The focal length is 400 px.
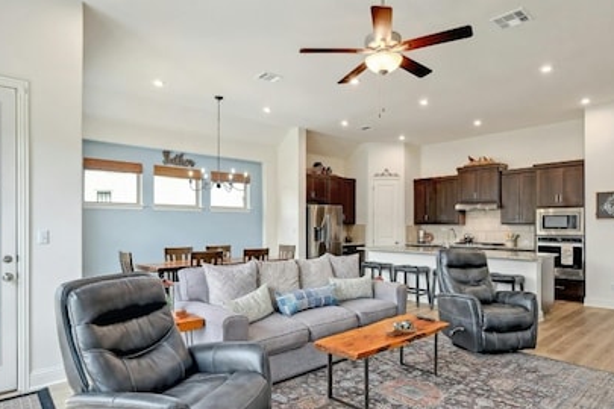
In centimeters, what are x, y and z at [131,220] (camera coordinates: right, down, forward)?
(-287, 28, 674)

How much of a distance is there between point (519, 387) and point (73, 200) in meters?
4.02

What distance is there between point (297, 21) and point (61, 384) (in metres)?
3.79

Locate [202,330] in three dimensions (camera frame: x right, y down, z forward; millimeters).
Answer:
(-834, 1023, 3231)

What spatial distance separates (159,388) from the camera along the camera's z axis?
219cm

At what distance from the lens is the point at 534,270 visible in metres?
5.24

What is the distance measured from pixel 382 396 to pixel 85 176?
5.58 meters

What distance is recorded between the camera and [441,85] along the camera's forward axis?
219 inches

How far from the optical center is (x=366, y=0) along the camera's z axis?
3477 mm

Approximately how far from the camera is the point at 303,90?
5789mm

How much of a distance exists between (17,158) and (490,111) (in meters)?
6.50

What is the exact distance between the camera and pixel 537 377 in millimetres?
3302

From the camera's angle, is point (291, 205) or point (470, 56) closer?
point (470, 56)

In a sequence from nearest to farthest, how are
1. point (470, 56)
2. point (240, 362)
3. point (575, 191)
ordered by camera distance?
point (240, 362) → point (470, 56) → point (575, 191)

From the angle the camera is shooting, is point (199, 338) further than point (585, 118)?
No

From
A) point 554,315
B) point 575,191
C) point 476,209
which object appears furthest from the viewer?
point 476,209

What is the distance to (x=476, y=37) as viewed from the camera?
161 inches

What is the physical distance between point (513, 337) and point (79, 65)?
476cm

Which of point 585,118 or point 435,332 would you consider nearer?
point 435,332

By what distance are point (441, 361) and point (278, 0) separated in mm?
3559

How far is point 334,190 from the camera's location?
9212 millimetres

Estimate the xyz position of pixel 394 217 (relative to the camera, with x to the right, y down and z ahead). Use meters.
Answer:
(2.02, 0.31, 9.14)

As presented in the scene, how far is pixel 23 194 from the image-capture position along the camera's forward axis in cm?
331
